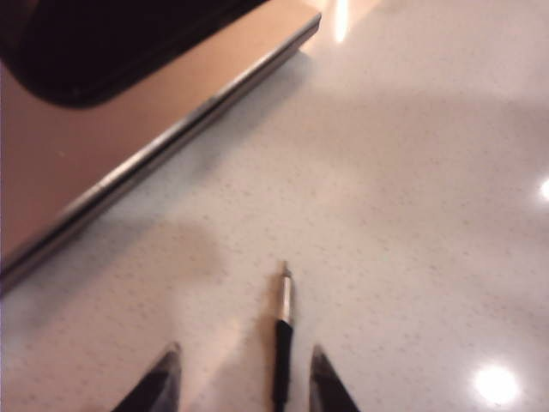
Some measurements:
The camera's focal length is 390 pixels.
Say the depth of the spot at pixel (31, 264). About 5.8 inches from the camera.
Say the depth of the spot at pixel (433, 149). About 8.7 inches from the camera.
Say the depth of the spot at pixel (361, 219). About 7.4 inches from the camera.
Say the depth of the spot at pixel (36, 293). About 5.9 inches from the camera.
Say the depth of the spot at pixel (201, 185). About 7.4 inches from the camera.
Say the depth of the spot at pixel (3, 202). About 5.8 inches from the camera.
